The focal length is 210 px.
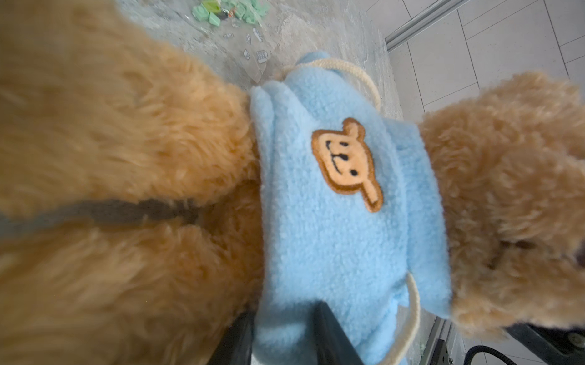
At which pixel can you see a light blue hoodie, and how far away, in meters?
[335, 205], 0.089 meters

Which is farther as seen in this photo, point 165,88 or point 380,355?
point 380,355

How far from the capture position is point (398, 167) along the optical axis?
0.102 m

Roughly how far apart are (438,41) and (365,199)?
2.519 ft

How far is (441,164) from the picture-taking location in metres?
0.104

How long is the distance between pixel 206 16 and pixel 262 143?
150mm

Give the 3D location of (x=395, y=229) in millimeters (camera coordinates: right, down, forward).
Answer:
(47, 21, 97)

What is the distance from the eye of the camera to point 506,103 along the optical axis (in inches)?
3.96

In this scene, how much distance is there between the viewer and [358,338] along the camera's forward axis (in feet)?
0.296

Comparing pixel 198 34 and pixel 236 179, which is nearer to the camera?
pixel 236 179

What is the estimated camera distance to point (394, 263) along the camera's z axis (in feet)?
0.317

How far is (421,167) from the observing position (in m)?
0.104

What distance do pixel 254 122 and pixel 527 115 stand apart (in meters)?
0.113

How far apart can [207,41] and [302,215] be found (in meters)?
0.164

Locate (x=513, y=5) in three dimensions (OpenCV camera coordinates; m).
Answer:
(0.523, -0.393, 0.549)

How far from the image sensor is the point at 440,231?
0.100 m

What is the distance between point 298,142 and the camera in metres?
0.086
